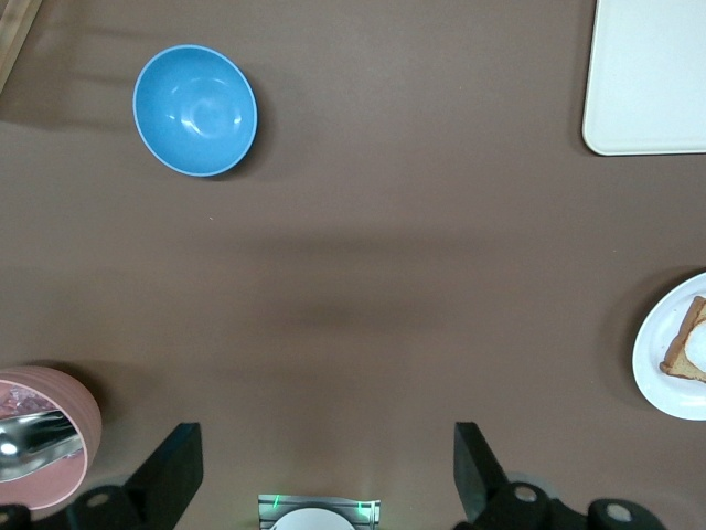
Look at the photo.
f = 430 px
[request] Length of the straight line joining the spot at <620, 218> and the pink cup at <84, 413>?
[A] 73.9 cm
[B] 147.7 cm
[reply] [A]
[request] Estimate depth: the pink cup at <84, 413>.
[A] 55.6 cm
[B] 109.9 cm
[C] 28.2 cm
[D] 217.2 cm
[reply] [A]
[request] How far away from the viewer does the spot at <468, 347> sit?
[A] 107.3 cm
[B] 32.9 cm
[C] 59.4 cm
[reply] [C]
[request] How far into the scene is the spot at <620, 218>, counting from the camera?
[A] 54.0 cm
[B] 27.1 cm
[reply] [A]
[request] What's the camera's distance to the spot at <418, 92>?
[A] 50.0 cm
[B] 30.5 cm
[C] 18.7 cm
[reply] [A]
